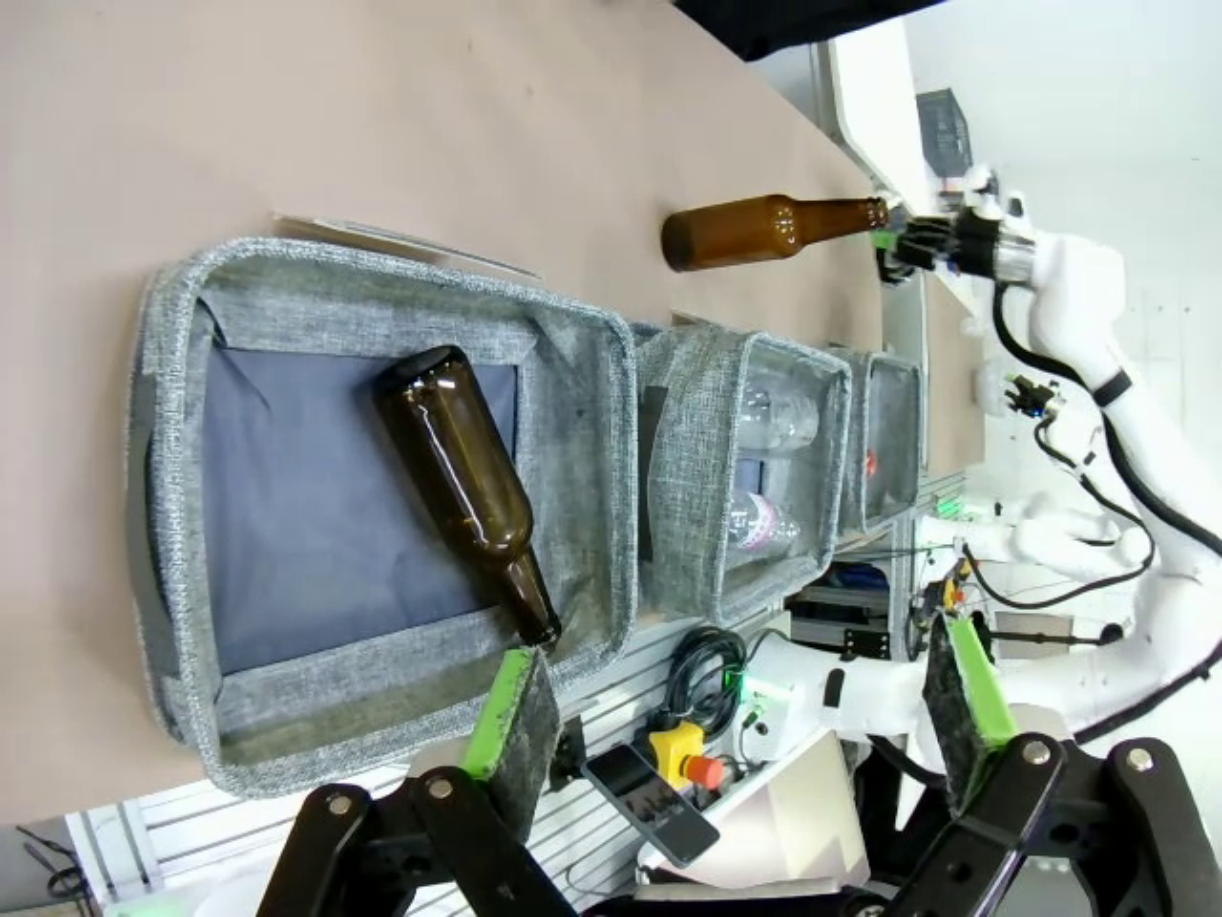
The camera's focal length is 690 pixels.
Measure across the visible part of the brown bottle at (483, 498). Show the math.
Actual size ≈ 5.5 cm
Edges: (435, 522), (521, 480)
Size in the image = sqrt((521 - 435)^2 + (522 - 480)^2) = 96 px
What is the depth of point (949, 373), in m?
1.935
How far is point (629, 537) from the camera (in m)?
0.446
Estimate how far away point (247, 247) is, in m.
0.222
